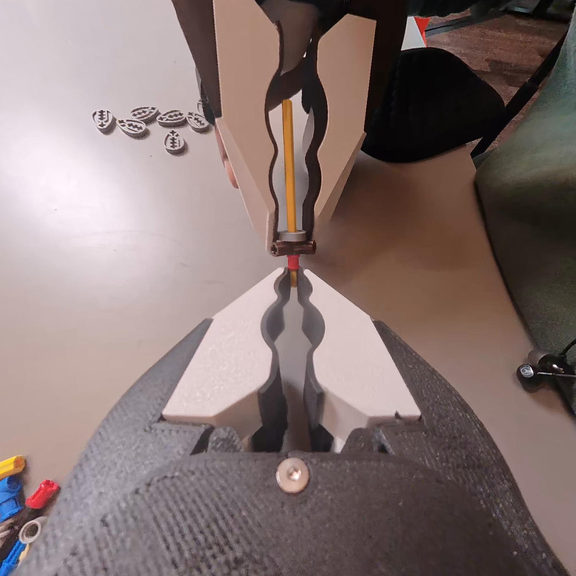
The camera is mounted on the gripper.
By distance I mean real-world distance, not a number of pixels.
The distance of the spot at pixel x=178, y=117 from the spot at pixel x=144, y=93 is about forty-eight millimetres.
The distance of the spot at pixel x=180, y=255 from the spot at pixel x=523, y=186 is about two hundred forty-one millimetres.
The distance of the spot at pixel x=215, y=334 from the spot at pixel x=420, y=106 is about two hundred eighty millimetres.
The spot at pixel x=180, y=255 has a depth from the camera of one hundred eighty millimetres.
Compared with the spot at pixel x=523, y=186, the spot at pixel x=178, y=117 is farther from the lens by forty-five millimetres.
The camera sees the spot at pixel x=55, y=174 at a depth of one hundred ninety-seven millimetres.
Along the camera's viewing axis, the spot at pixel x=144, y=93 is two hundred forty-four millimetres out.
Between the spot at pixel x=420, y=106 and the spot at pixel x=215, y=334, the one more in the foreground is the spot at pixel x=215, y=334.
